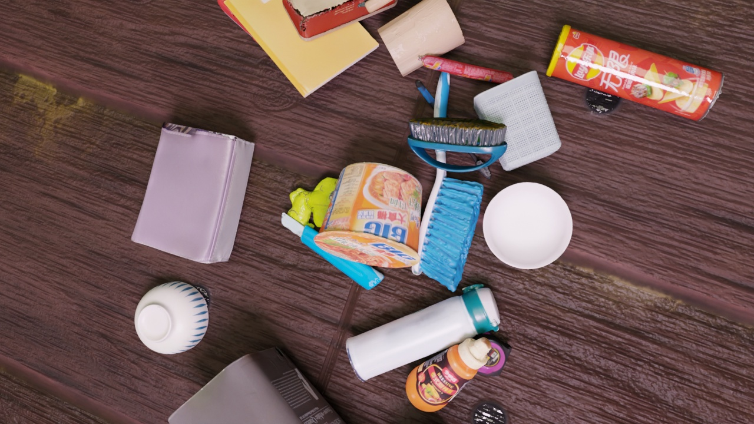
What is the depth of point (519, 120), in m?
0.719
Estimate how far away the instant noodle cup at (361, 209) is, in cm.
76.6
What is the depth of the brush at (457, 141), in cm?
73.8
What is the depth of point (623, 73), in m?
0.709
